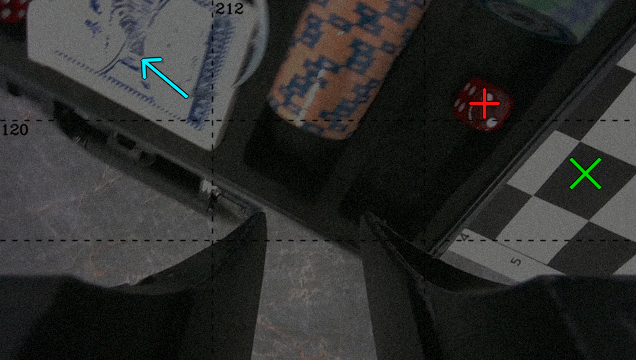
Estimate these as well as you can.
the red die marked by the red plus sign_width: 22mm.
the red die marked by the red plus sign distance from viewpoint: 133mm.
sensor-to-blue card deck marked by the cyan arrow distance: 135mm.
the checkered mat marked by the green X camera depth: 179mm.
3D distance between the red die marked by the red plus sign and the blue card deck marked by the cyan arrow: 143mm.
